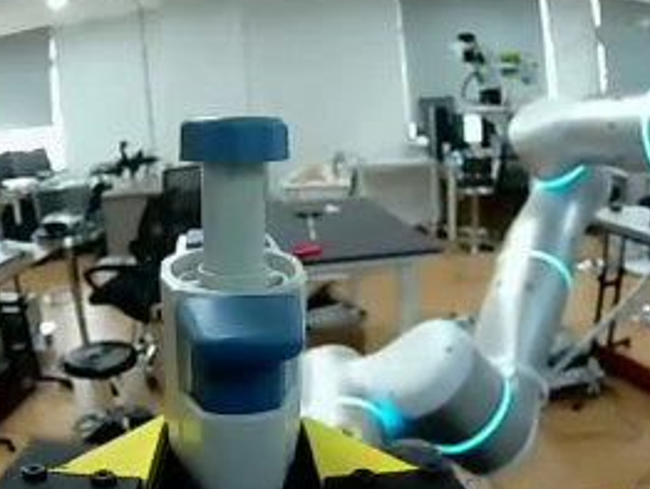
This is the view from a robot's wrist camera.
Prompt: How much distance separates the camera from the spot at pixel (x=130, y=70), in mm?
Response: About 4871 mm

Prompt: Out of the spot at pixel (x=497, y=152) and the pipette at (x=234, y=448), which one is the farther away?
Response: The spot at pixel (x=497, y=152)

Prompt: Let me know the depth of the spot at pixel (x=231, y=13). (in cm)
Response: About 478.5 cm

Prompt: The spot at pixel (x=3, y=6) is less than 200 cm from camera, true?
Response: No

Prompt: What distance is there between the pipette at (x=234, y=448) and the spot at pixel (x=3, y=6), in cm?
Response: About 488.8 cm

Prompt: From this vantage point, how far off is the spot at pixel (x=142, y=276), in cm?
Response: About 232.0 cm

